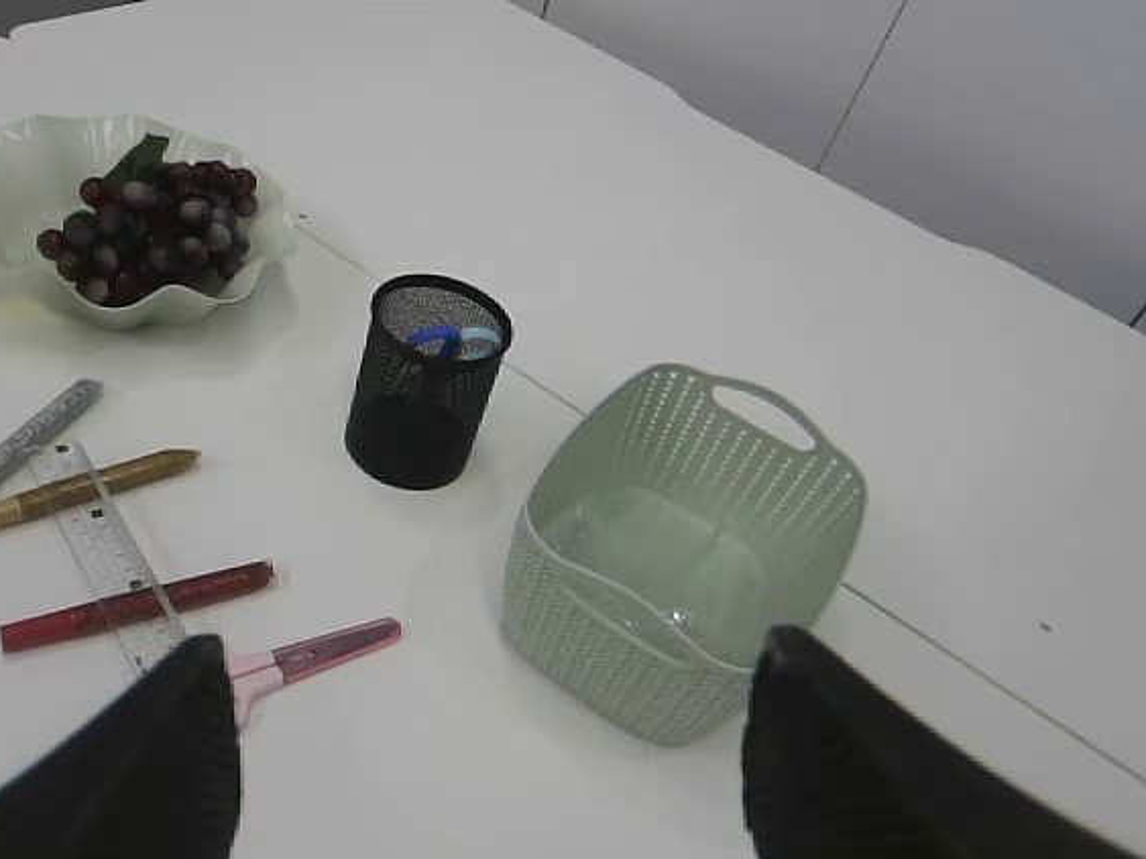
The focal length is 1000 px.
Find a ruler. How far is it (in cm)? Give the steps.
Pixel: (108, 554)
Endpoints: (79, 568), (134, 537)
Apparent size = √((134 - 79)² + (568 - 537)²) = 63 px
Physical size ≈ 3.1 cm
Depth = focal length · physical size / apparent size = 1000 · 3.1 / 63 = 49.2 cm
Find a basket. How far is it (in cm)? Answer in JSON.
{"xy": [678, 534], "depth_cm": 63.6}
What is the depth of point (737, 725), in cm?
54.1
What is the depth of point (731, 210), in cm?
99.7
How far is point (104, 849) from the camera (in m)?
0.080
